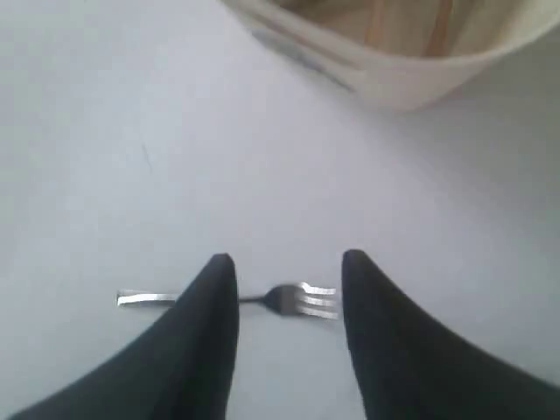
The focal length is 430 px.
[INFO] the surface at [292, 277] camera range: 30 centimetres.
[INFO] the surface at [302, 118] camera range: 30 centimetres.
[INFO] camera depth of the surface at [454, 94]: 29 centimetres.
[INFO] depth order the surface at [131, 213] vs the surface at [366, 365] - farther: The surface at [131, 213].
[INFO] the surface at [366, 365] / the surface at [292, 277] distance: 22 centimetres.
[INFO] measured depth of the surface at [549, 212]: 28 centimetres.
[INFO] the surface at [364, 242] depth value: 29 centimetres.
